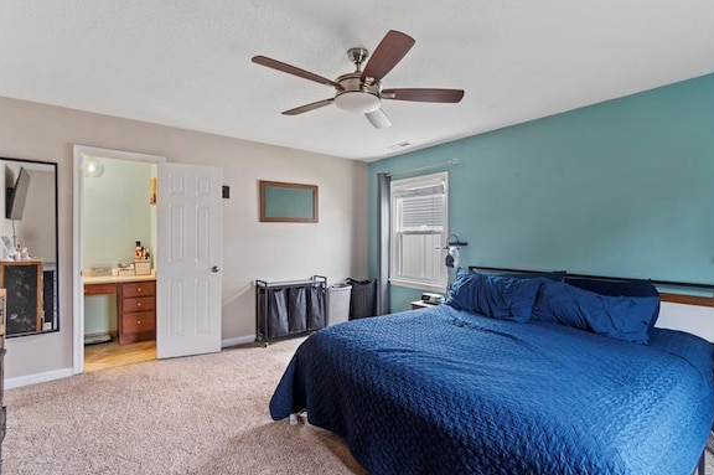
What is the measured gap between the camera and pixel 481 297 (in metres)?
3.02

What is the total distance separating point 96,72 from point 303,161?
2.54 m

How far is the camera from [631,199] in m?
2.78

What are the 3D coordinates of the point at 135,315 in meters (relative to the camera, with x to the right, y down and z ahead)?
(-2.70, 0.96, 4.50)

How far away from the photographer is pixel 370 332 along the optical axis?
7.85 feet

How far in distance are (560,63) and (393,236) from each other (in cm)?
317

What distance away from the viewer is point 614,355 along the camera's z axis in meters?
1.91

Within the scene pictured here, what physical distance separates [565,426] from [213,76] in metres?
2.94

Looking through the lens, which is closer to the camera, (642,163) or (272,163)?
(642,163)

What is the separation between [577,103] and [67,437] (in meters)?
4.53

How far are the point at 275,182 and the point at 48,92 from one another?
2.25m

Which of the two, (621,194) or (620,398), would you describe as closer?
(620,398)

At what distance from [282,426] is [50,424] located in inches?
62.3

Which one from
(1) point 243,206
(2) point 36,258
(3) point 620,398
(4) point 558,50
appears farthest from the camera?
(1) point 243,206

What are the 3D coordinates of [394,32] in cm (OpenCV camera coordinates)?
(17, -89, 156)

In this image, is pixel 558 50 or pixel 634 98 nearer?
pixel 558 50

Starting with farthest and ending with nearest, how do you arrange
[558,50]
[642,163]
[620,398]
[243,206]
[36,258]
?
1. [243,206]
2. [36,258]
3. [642,163]
4. [558,50]
5. [620,398]

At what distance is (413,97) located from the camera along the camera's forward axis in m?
2.21

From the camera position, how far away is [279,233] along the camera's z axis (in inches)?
188

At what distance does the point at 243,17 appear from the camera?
1.97 meters

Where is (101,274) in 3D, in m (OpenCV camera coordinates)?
(-3.19, 0.47, 4.63)

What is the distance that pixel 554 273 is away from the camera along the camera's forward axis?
10.2ft

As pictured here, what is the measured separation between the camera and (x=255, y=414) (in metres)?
2.65
